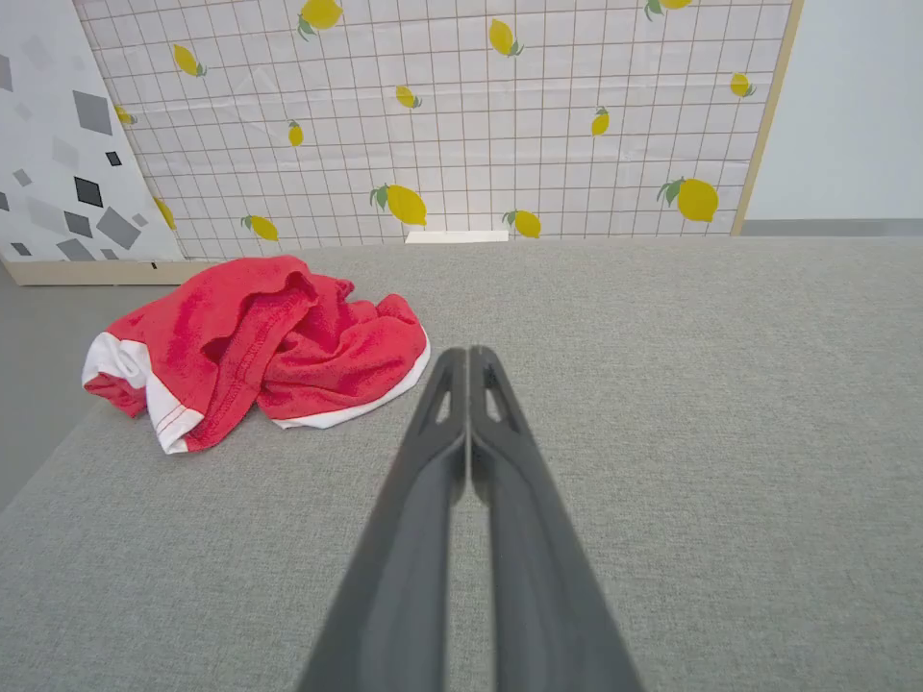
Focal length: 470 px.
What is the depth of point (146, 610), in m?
0.223
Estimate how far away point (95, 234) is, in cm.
114.1
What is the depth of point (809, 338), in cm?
31.8
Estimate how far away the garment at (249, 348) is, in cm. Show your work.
Physical size ≈ 23.5 cm
Opposite edges: (81, 378), (417, 319)
Apparent size = √((417 − 81)² + (378 − 319)²) = 341 px
Depth = focal length × physical size / apparent size = 470 × 23.5 / 341 = 32.4 cm
